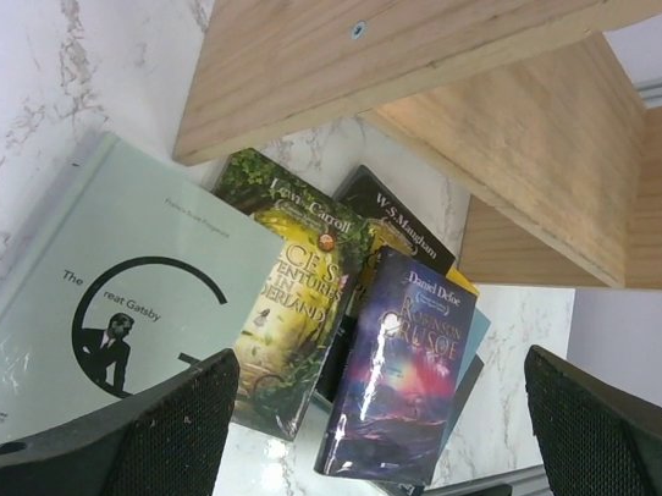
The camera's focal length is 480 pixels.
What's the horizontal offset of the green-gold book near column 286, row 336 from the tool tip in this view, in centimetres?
Probably 8.3 centimetres left.

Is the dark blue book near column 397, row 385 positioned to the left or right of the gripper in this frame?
Right!

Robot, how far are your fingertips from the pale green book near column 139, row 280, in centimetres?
I estimate 25.6 centimetres.

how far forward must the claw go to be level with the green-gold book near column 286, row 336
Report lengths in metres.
About 0.159 metres, forward only.

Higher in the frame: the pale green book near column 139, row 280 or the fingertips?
The pale green book near column 139, row 280 is higher in the frame.

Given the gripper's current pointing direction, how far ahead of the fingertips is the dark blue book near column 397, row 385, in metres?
Close to 0.151 metres.

